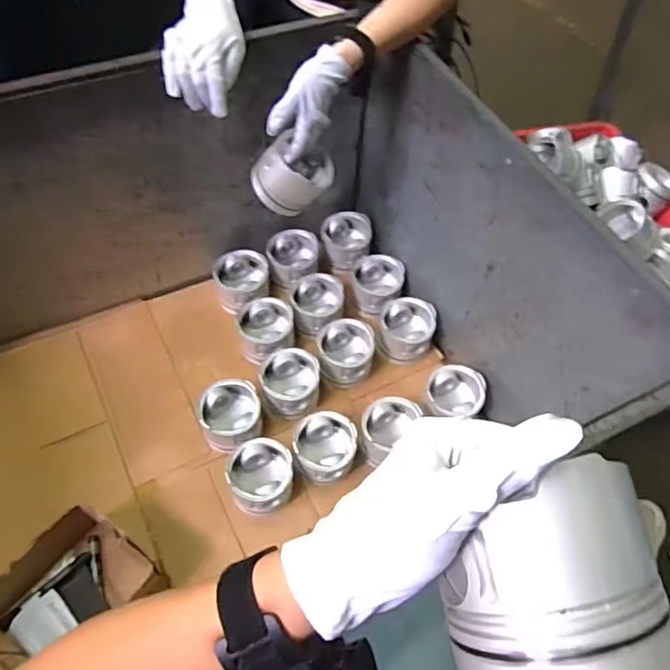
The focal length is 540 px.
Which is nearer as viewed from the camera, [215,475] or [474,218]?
[474,218]

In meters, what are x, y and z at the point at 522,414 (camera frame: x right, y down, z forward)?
(0.305, 0.129, 0.871)

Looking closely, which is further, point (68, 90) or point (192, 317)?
point (192, 317)

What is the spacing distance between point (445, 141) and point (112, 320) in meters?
0.70

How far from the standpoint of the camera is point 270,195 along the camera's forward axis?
859 millimetres

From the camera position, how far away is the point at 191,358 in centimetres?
104.7

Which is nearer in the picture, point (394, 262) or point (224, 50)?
point (224, 50)

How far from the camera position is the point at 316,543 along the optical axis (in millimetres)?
260

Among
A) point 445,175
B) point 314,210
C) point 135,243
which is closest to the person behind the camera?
point 445,175

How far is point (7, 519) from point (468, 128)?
92.0 centimetres

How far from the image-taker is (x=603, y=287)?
632 mm

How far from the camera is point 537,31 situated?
2249mm

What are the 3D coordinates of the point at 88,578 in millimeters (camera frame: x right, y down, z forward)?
(-370, 367, 812)

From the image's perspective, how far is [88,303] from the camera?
1.06 metres

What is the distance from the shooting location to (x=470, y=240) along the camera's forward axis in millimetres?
837

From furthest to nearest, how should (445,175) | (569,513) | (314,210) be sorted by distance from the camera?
(314,210) > (445,175) > (569,513)

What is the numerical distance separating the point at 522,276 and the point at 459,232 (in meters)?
0.14

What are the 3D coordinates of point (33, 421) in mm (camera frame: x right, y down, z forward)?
(-518, 150, 941)

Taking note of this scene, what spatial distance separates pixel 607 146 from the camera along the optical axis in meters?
1.21

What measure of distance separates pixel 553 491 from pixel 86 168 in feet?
2.80

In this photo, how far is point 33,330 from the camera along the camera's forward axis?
104.4 centimetres

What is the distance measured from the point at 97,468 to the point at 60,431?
9.2 centimetres

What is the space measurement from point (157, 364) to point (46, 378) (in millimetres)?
189
